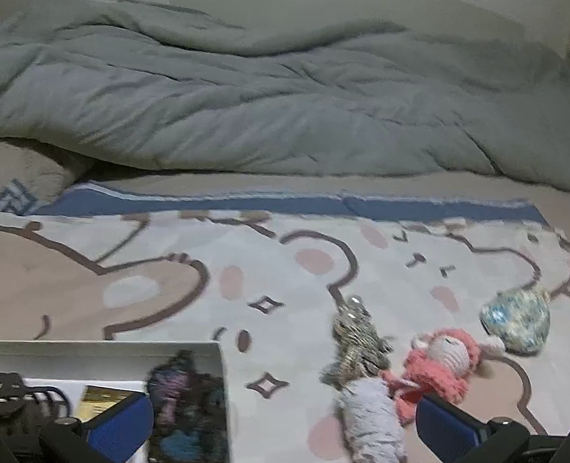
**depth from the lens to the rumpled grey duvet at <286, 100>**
~73.4 centimetres

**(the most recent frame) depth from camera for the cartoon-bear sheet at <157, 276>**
~44.1 centimetres

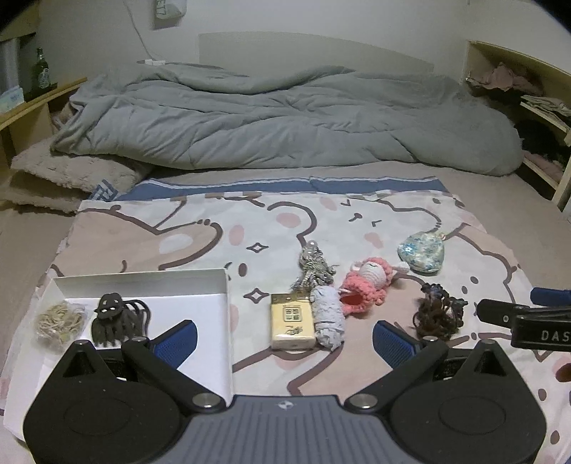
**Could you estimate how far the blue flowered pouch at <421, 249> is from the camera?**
~44.0 centimetres

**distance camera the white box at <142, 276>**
~35.0 centimetres

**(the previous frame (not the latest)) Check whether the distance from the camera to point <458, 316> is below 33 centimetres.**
no

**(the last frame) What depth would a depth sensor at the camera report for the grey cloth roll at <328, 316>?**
~32.2 centimetres

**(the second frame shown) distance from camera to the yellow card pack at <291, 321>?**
~32.8 centimetres

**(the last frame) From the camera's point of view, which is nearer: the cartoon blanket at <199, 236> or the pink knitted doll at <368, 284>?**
the pink knitted doll

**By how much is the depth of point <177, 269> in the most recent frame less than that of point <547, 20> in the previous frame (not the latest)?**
69.0 centimetres

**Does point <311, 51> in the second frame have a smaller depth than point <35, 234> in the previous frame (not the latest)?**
no

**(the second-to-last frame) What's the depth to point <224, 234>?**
~49.6 centimetres

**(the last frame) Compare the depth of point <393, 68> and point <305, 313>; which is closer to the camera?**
point <305, 313>

